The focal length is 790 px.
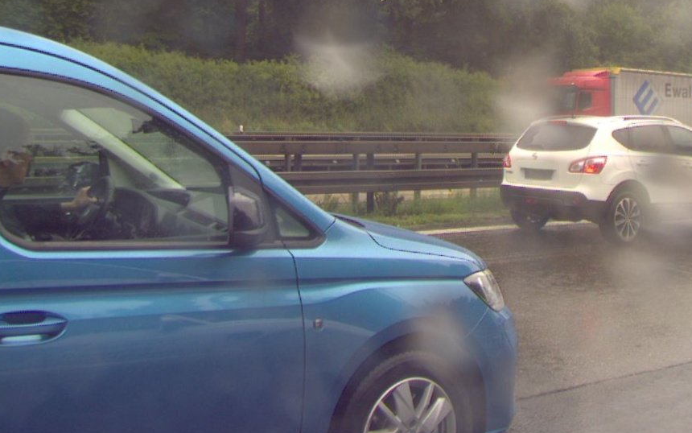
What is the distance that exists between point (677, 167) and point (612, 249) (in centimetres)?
174

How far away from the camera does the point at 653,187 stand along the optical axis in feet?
34.7

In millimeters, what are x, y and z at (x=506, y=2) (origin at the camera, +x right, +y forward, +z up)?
(12092, 58834, 15523)

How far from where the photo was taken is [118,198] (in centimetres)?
250

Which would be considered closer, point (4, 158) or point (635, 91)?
point (4, 158)

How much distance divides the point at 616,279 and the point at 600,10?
74798 mm

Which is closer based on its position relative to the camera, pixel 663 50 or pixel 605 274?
pixel 605 274

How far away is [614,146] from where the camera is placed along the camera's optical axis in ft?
33.4

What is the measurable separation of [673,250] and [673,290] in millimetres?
489

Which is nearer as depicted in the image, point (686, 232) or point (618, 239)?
point (618, 239)

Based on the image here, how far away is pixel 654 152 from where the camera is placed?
10632mm

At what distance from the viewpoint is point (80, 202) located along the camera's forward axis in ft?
7.92

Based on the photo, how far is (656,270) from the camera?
10.7 m

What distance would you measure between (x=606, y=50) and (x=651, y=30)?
14.5 ft

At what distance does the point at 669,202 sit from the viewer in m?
10.6

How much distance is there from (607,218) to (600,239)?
0.27 m

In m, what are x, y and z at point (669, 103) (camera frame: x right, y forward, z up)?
(16.41, 40.65, 5.58)

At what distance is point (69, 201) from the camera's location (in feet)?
7.51

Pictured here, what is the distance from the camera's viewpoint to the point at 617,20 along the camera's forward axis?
7800 centimetres

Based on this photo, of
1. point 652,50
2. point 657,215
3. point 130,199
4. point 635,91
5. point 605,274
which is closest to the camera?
point 130,199

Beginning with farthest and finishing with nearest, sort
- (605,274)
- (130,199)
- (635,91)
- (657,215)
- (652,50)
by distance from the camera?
(652,50), (635,91), (657,215), (605,274), (130,199)

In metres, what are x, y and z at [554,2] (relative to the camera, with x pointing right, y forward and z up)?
(15.44, 58.25, 15.35)

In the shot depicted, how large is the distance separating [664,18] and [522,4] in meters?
28.6
